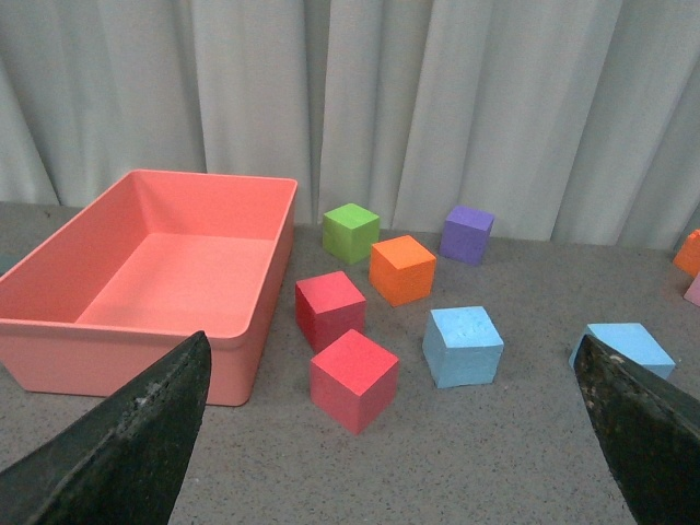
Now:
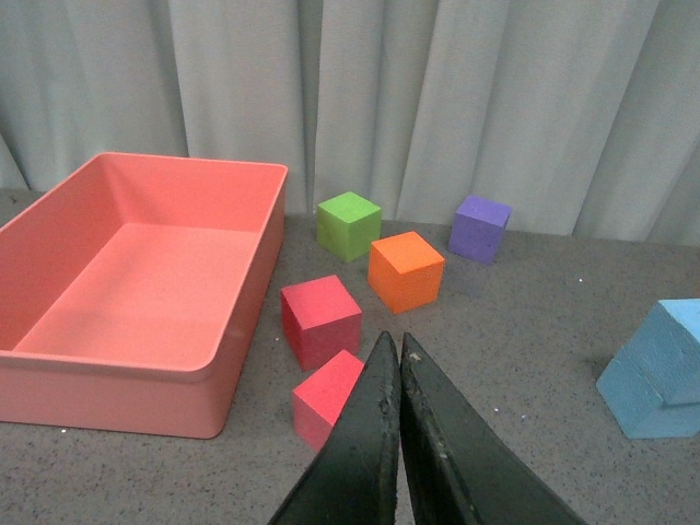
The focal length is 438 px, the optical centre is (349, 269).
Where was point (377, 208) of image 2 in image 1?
[376, 216]
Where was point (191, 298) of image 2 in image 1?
[214, 294]
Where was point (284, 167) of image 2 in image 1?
[294, 181]
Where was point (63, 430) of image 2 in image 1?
hidden
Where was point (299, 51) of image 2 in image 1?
[306, 81]
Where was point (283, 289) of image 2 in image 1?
[298, 282]
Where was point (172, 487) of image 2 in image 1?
[209, 443]
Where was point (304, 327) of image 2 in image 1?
[317, 312]
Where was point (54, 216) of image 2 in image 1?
[95, 223]
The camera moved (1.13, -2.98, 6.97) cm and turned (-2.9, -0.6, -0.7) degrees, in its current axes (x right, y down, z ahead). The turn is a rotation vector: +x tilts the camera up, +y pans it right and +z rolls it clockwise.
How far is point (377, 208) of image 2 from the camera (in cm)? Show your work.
Same point in image 1: (376, 216)
Lens distortion: small
Corrected for the turn = (376, 216) rotated by (2.9, 0.6, 0.7) degrees = (382, 194)
Disparity in y = 194 − 208 = -14 px
Pixels from centre = 194 − 269 = -75 px
Depth = (focal length × move down − pixels from centre × move ahead) ÷ disparity = (438 × (-2.98) − (-75) × 6.97) ÷ (-14) = (-1305.24 − (-522.75)) ÷ (-14) = -782.49 ÷ (-14) = 55.9 cm
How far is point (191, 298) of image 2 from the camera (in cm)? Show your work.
Same point in image 1: (214, 294)
Lens distortion: small
Corrected for the turn = (214, 294) rotated by (2.9, 0.6, 0.7) degrees = (219, 270)
Disparity in x = 219 − 191 = 28 px
Pixels from centre = 219 − 349 = -130 px
Depth = (focal length × move right − pixels from centre × move ahead) ÷ disparity = (438 × 1.13 − (-130) × 6.97) ÷ 28 = (494.94 − (-906.1)) ÷ 28 = 1401.04 ÷ 28 = 50.0 cm
